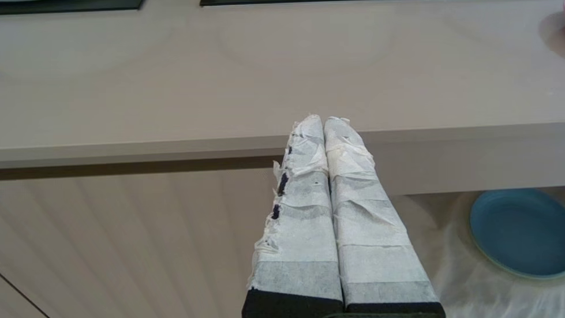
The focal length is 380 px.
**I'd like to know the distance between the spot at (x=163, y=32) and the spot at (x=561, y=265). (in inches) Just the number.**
30.4

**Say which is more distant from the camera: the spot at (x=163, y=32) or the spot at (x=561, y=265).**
spot at (x=561, y=265)

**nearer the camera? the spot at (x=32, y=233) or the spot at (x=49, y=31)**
spot at (x=32, y=233)

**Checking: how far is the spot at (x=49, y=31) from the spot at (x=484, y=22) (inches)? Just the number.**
22.2

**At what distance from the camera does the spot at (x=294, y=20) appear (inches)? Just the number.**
19.4

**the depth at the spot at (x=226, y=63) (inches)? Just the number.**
16.5

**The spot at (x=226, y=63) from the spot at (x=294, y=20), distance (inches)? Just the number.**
5.2

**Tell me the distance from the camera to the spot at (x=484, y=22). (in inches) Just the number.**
18.6

